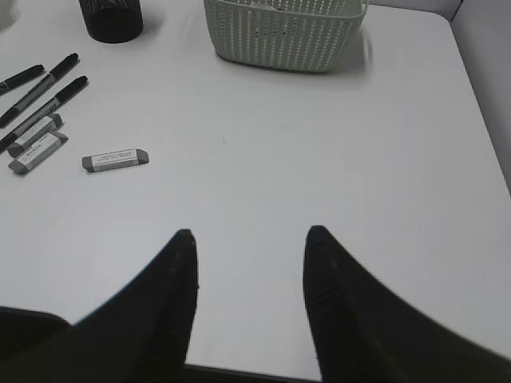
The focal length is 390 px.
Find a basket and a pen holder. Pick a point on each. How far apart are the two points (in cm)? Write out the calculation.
Basket: pixel (290, 35), depth ≈ 45.5 cm
Pen holder: pixel (114, 21), depth ≈ 49.7 cm
Gap across the image ≈ 22.0 cm
Depth gap = 49.7 - 45.5 = 4.2 cm
Straight-line distance = √(gap across the image² + depth gap²) = √(22.0² + 4.2²) = 22.4 cm
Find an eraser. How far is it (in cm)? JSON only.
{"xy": [132, 157], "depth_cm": 38.7}
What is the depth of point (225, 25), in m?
0.459
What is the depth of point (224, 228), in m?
0.359
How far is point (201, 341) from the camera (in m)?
0.301
